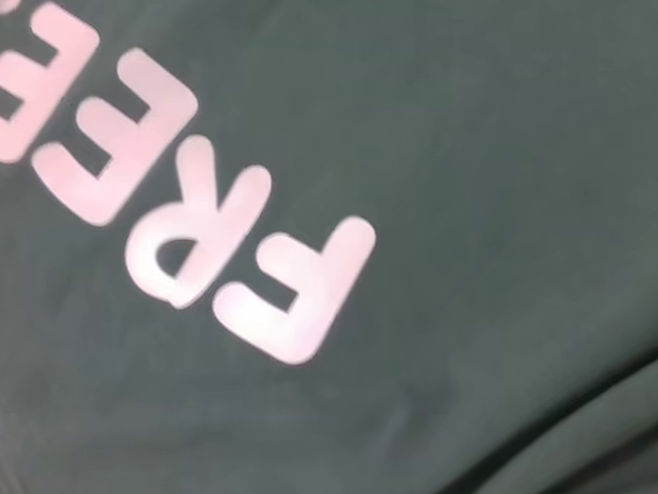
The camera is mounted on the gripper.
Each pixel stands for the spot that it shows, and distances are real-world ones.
(1) Distance between pixel (211, 360) and pixel (166, 70) please
Solution: 9.5 cm
(2) What's the as-the-crow-flies distance from pixel (282, 413) to pixel (295, 13)?
Solution: 12.3 cm
(3) For pixel (111, 62) and pixel (282, 413), how much farther from the camera is the first?
Solution: 4.0 cm
(4) Would you say pixel (211, 360) lies more than 10 cm from where the camera is?
Solution: Yes
(5) Now determine: pixel (295, 13) or pixel (598, 416), which is farther from the camera?
Solution: Pixel (295, 13)
(6) How far is pixel (413, 237) from me, looking through this camera?
Solution: 24.8 cm
(7) how far is it pixel (413, 237) to pixel (111, 62)
Solution: 11.8 cm
